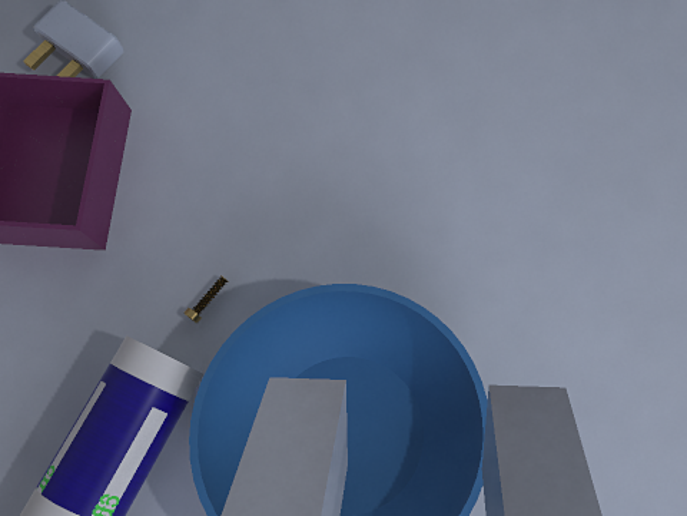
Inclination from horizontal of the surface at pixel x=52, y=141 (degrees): 0
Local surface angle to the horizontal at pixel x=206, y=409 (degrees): 78
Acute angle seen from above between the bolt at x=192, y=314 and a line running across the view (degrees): 51
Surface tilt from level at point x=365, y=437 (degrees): 0
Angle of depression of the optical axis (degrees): 73
